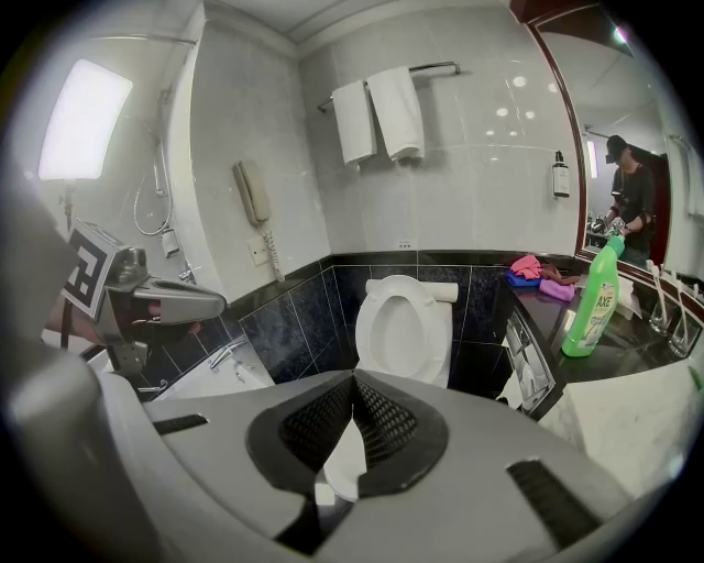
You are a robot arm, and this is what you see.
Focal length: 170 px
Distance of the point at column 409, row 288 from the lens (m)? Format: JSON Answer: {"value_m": 0.544}
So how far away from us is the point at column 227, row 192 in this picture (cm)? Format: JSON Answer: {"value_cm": 40.8}
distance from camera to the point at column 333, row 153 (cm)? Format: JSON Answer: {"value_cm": 65.2}
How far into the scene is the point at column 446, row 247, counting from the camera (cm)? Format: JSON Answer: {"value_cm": 62.4}
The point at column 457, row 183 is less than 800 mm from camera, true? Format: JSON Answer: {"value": true}
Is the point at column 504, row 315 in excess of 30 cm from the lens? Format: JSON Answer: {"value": true}
